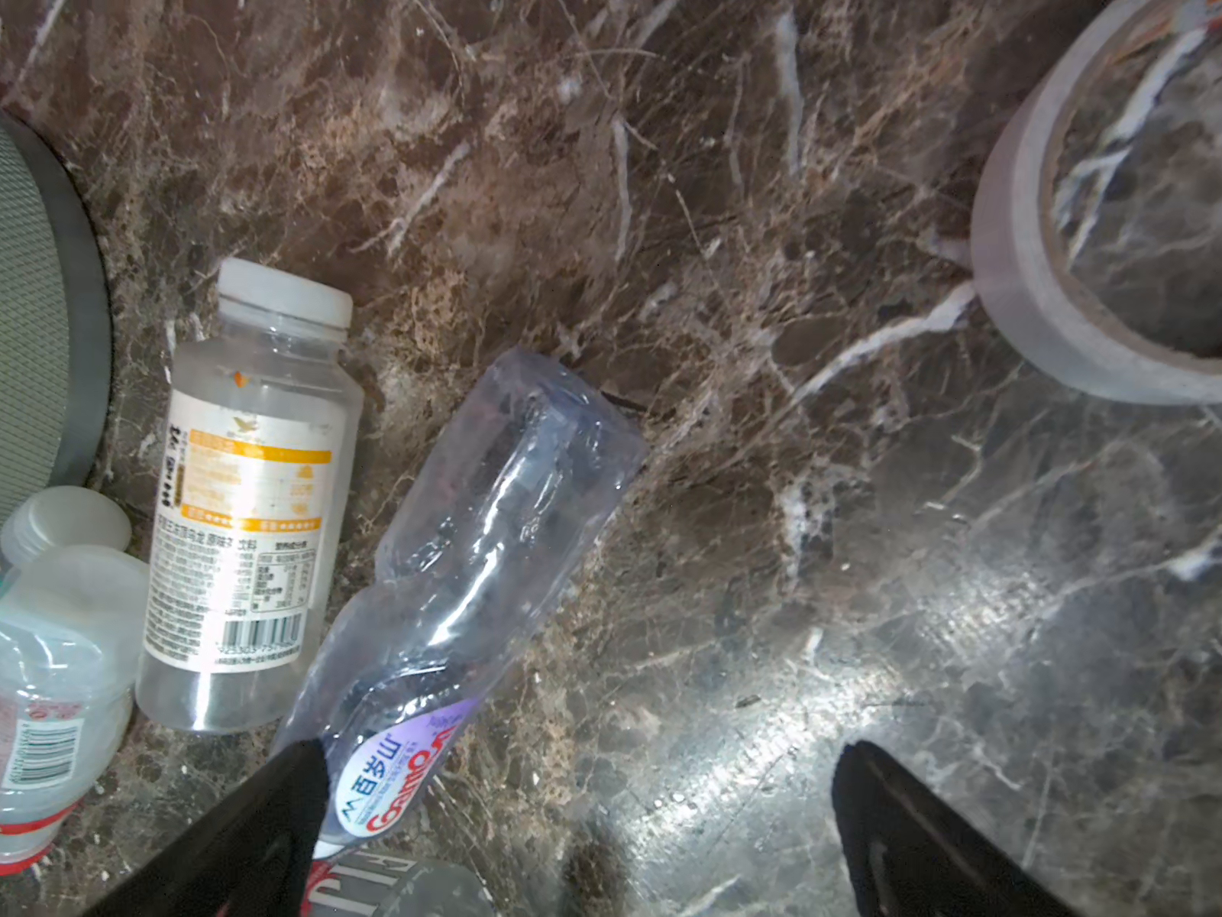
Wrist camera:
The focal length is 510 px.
the bottle located at x=265, y=399 real-world length: 5.9 inches.
